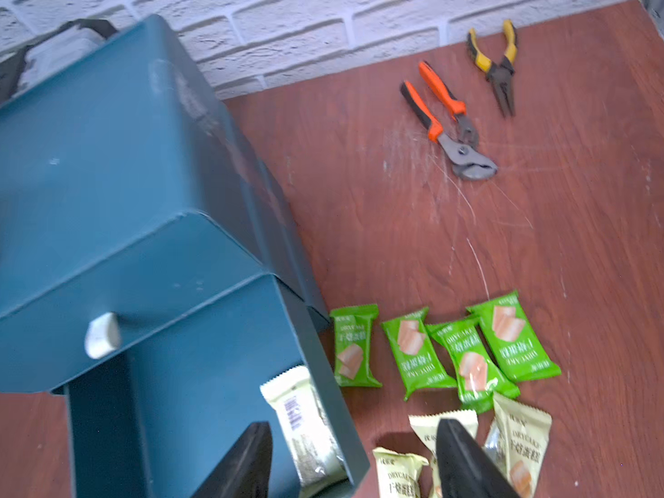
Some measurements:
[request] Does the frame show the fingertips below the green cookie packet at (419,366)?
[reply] Yes.
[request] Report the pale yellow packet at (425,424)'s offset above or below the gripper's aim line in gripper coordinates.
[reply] For the arm to point straight at the pale yellow packet at (425,424), its up/down shift in the end effector's frame is 13.2 centimetres down.
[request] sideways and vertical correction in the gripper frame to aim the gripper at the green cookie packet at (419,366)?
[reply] The gripper should go 5.6 centimetres right and 11.5 centimetres down.
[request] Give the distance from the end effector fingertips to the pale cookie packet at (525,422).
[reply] 21.2 centimetres, roughly.
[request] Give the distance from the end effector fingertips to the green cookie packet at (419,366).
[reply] 20.0 centimetres, roughly.
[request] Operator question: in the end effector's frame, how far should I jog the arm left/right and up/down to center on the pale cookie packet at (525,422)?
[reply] In the end effector's frame, pointing the fingers straight at the pale cookie packet at (525,422) calls for a shift of 13.3 centimetres right and 12.6 centimetres down.
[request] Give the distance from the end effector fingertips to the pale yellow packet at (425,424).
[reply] 17.9 centimetres, roughly.
